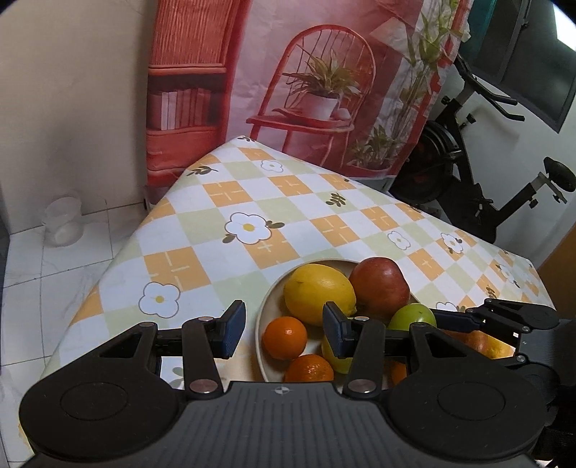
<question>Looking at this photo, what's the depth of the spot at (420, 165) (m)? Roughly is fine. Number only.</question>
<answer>1.29</answer>
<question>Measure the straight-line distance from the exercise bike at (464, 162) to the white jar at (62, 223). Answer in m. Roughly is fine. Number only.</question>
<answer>1.78</answer>
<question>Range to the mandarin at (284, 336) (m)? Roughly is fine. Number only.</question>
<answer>0.19</answer>
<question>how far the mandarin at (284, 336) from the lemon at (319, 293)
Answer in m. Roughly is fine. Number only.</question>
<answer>0.05</answer>
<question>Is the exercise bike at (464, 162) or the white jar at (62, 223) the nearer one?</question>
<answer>white jar</answer>
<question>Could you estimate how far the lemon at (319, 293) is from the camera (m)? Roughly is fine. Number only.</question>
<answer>0.21</answer>
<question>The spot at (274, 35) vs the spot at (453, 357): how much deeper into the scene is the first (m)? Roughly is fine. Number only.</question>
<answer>0.46</answer>
